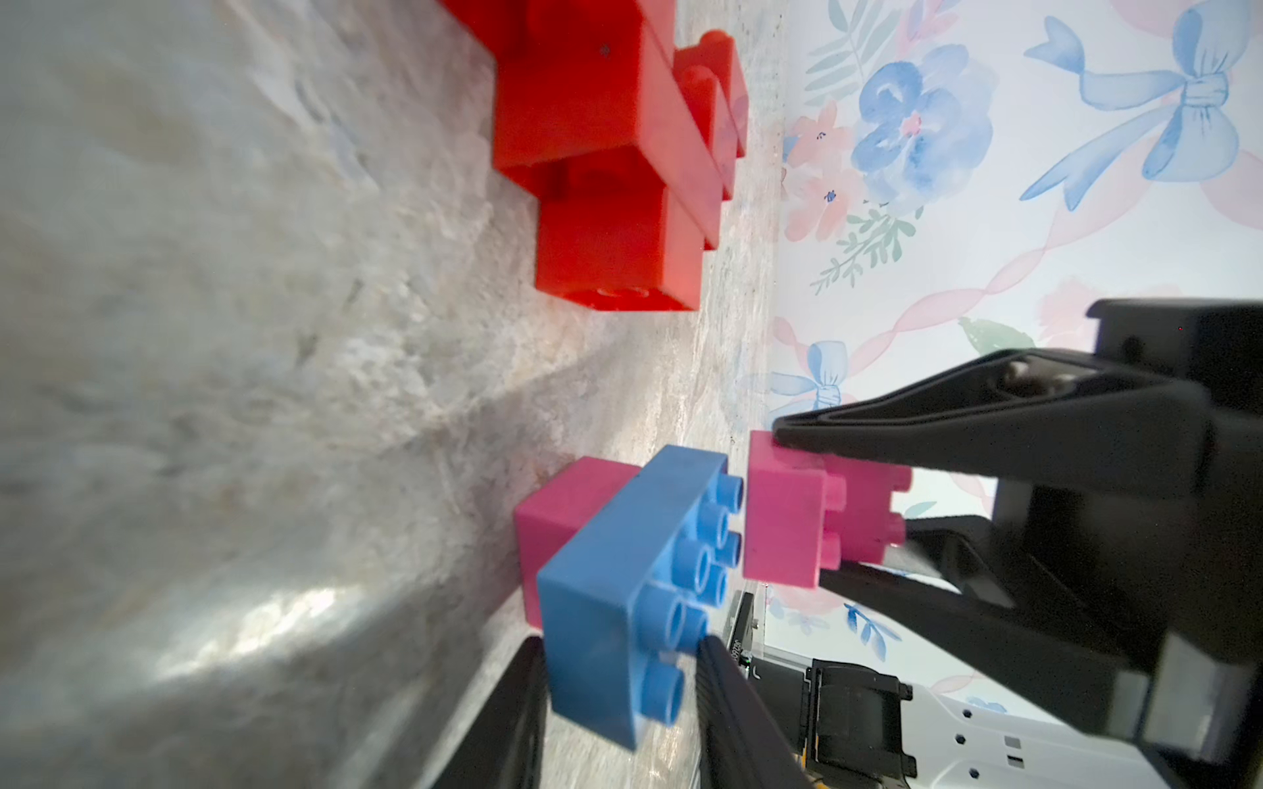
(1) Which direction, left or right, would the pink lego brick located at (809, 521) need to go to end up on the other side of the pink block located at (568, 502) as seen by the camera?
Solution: Left.
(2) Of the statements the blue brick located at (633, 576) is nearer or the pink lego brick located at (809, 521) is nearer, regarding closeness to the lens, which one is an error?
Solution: The pink lego brick is nearer.
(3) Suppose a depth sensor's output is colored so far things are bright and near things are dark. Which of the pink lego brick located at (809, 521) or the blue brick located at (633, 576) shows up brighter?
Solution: The pink lego brick.
